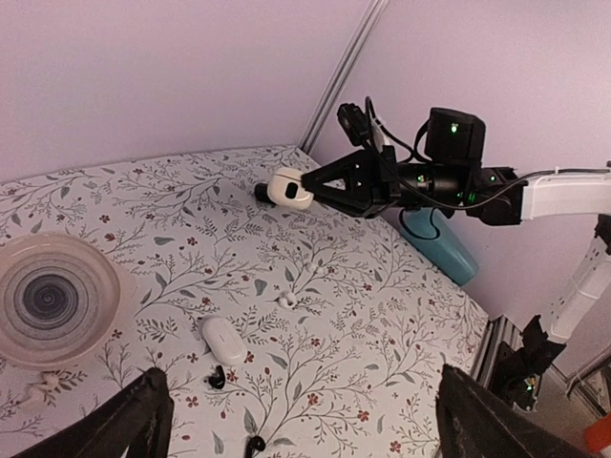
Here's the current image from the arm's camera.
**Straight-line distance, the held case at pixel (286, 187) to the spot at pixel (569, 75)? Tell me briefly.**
66.9 centimetres or so.

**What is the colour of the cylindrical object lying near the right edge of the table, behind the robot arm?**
Teal blue

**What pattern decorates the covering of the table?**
It has a pattern of leafy vines with small flowers.

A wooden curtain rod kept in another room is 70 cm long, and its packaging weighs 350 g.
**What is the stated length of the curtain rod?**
70 cm

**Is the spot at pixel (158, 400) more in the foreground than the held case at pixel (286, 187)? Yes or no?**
Yes

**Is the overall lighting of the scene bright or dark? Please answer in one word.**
Bright

